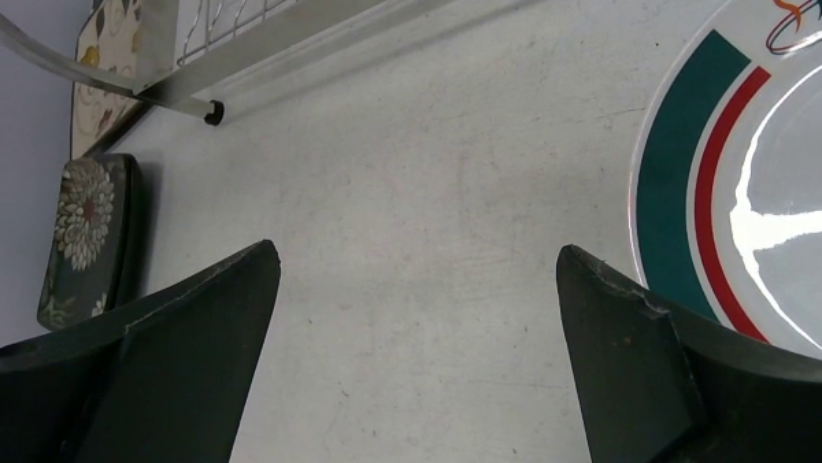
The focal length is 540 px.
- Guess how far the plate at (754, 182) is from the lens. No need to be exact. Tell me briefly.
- Maybe 21 cm.
